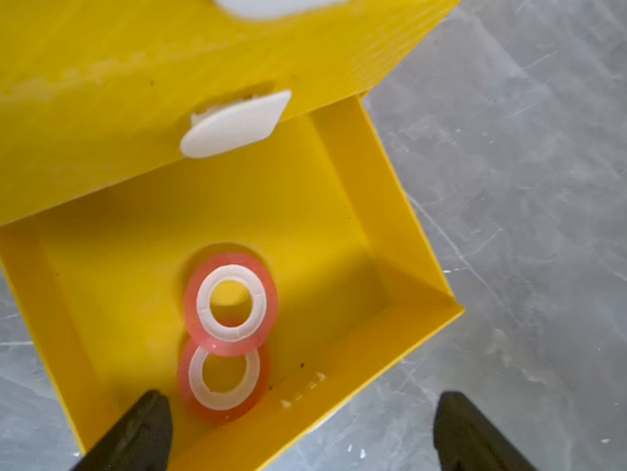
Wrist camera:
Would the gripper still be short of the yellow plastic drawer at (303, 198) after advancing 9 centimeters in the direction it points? yes
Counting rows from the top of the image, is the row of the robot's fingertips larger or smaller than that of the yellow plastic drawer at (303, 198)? larger
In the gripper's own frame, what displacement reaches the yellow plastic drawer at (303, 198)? 0.5 centimeters right / 2.5 centimeters down / 16.8 centimeters forward
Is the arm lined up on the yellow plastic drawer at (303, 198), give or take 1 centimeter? no
